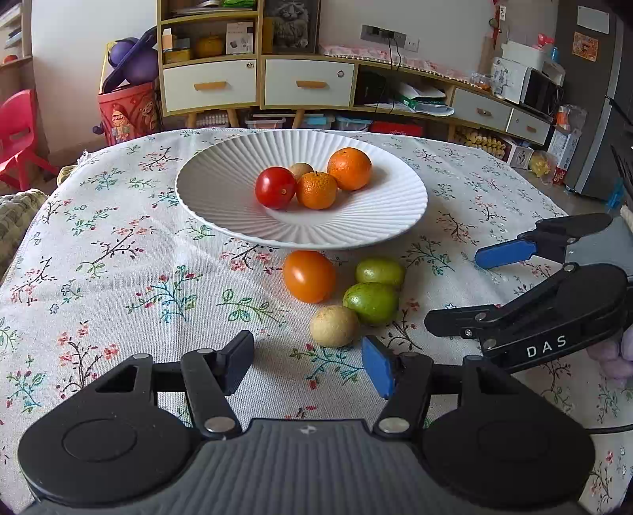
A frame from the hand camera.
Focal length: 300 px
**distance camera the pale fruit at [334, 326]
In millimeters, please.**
152 mm

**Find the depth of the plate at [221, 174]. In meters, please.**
0.251 m

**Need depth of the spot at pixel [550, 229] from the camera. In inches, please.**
6.6 in

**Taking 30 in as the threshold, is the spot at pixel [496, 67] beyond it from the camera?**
yes

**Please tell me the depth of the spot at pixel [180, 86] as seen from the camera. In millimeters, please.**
863 mm

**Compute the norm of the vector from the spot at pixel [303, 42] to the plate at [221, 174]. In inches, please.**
48.1 in

